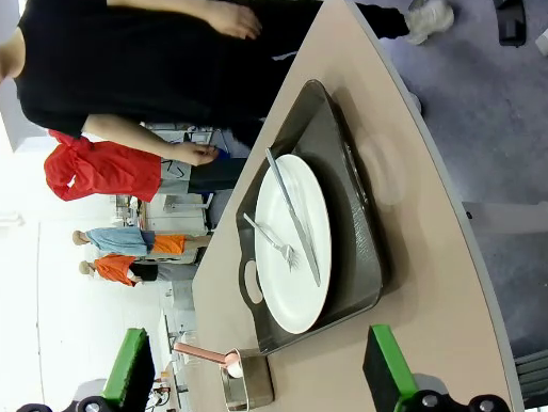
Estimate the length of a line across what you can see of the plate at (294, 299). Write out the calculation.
Actual size ≈ 25.3 cm
Edges: (293, 155), (293, 333)
Size in the image = 333 - 155 = 178 px
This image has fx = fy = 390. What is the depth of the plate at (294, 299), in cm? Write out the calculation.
Distance from the camera = focal length · actual size / size in the image = 390 · 25.3 / 178 = 55.4 cm
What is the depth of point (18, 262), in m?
3.912
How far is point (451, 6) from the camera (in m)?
1.188
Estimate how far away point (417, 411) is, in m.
0.088
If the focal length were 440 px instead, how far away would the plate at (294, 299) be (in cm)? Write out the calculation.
Distance from the camera = focal length · actual size / size in the image = 440 · 25.3 / 178 = 62.5 cm
